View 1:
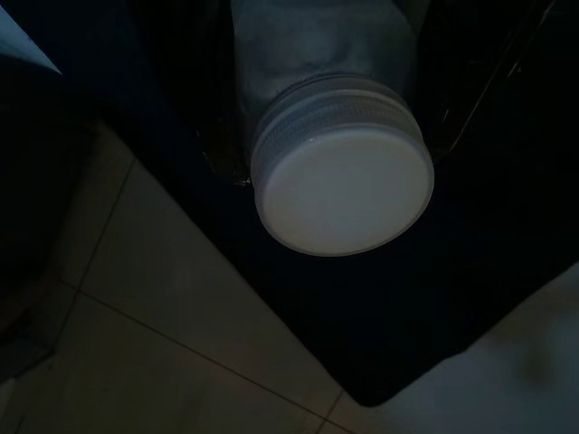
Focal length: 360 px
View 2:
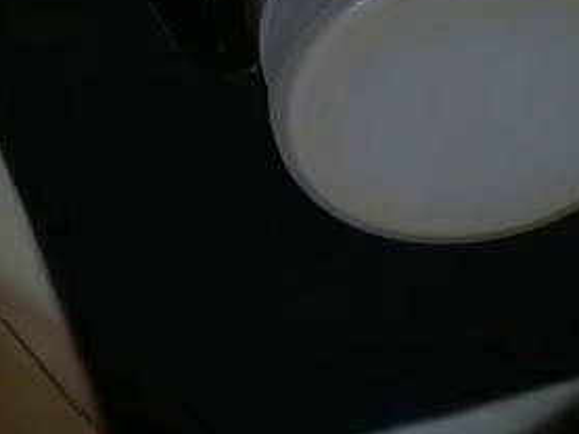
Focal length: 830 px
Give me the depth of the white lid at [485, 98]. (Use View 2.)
6.8 cm

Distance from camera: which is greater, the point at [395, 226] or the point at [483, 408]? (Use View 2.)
the point at [483, 408]

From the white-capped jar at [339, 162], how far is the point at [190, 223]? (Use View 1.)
68.2 cm

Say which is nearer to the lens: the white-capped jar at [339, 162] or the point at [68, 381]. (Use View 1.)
the white-capped jar at [339, 162]

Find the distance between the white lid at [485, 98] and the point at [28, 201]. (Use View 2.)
60.6 cm

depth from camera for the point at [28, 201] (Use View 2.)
63.6 cm

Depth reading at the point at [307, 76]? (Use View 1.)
6.5 cm

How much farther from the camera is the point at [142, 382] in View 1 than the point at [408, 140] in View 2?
70.6 cm

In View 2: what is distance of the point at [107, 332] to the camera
65.3 cm

